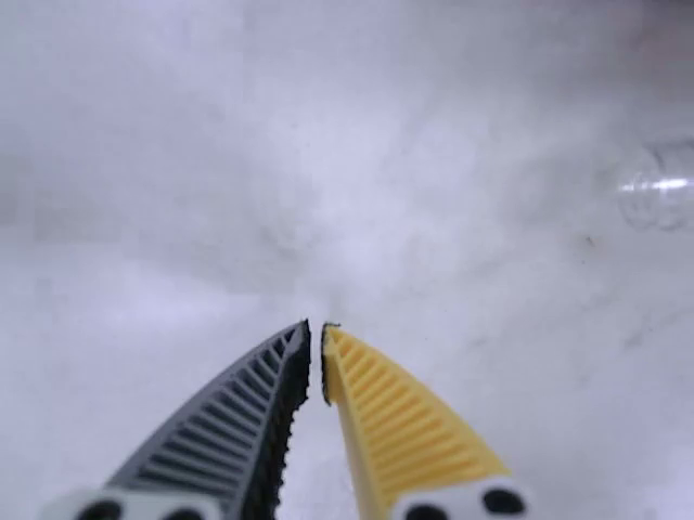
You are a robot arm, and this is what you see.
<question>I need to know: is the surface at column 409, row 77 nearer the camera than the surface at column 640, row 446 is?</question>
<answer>yes</answer>
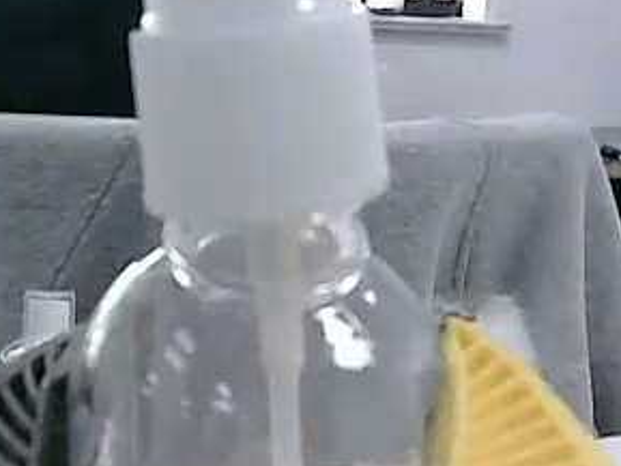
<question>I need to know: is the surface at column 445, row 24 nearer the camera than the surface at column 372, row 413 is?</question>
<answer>no</answer>
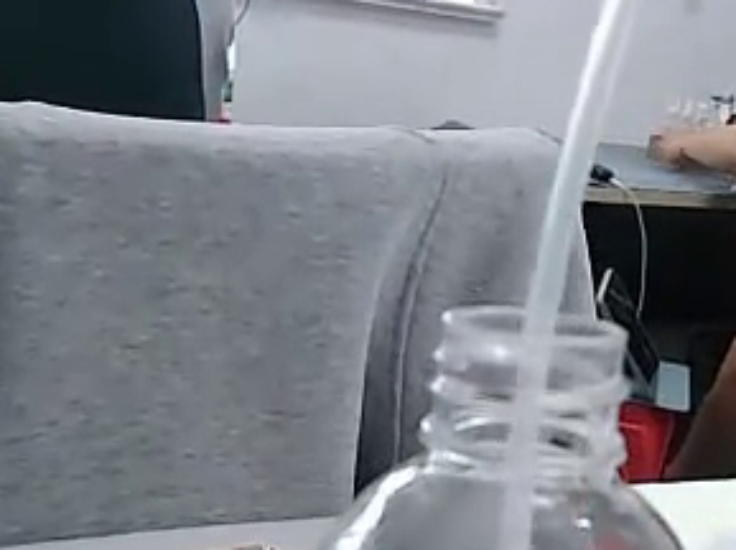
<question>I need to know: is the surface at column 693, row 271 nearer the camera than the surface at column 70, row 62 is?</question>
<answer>no</answer>
